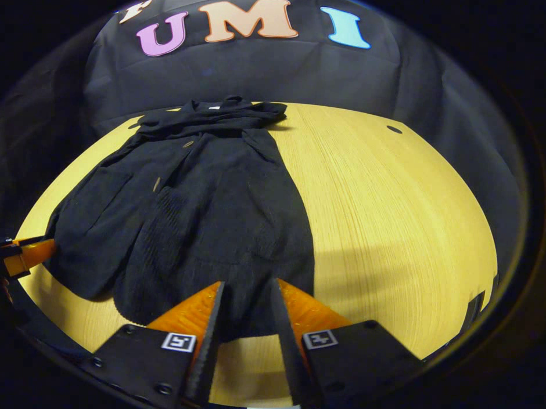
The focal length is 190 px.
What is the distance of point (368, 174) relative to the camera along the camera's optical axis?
27.2cm

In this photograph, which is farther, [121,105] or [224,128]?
[121,105]

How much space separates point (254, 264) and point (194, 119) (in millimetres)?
326

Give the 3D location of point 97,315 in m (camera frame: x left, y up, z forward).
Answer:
(0.164, -0.118, 0.090)

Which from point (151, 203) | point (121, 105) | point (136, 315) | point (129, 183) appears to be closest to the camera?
point (136, 315)

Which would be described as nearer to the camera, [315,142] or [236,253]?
[236,253]

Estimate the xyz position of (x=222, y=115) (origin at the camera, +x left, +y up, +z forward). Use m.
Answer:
(0.091, 0.206, 0.336)

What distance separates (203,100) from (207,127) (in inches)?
20.60

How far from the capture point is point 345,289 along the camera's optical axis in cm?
14.3

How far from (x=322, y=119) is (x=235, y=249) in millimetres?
452

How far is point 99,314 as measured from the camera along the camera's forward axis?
9.2 cm

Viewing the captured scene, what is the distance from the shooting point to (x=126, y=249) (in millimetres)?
139

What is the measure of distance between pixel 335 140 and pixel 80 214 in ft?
1.531

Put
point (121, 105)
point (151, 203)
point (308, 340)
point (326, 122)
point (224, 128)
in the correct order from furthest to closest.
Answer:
point (121, 105) > point (326, 122) > point (224, 128) > point (151, 203) > point (308, 340)

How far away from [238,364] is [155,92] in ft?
3.353

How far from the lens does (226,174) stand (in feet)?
0.790

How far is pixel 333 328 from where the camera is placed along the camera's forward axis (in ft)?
0.244

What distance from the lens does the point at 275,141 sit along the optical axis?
30.5cm

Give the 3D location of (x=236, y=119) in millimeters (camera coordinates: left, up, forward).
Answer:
(62, 188, 334)

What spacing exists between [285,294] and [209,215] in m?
0.119

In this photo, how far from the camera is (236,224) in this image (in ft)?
0.603

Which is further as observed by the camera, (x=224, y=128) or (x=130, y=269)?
(x=224, y=128)

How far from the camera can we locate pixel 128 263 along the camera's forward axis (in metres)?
0.126
